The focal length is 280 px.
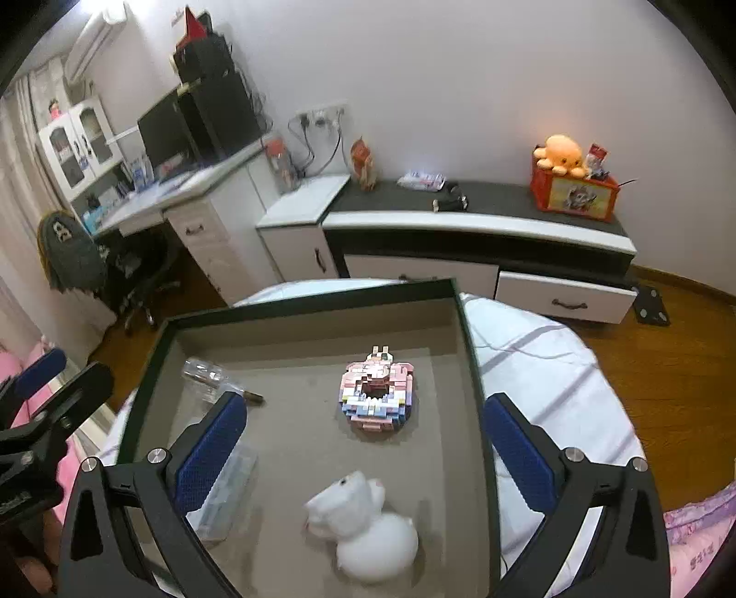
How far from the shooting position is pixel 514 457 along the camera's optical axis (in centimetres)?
7.5

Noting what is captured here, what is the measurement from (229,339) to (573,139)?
124.9 cm

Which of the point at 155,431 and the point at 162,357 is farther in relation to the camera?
the point at 162,357

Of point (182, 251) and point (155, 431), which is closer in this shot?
point (155, 431)

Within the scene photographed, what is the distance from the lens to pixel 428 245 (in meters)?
0.917

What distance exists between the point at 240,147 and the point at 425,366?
115.2 cm

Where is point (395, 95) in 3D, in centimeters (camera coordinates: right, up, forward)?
(12.3, 82.6, 82.5)

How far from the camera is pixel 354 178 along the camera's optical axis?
3.817ft

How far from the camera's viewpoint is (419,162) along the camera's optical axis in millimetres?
1027

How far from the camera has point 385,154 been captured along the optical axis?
1.043 metres

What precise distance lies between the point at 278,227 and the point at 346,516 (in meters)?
1.058

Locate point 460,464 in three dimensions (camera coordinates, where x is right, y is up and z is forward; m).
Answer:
(0.063, -0.097, 0.158)

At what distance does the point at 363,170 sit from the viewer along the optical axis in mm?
1029

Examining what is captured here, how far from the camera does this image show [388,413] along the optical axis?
0.173m

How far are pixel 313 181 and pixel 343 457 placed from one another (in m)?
1.256

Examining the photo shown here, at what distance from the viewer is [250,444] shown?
19.6 cm

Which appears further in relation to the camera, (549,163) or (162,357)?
(549,163)
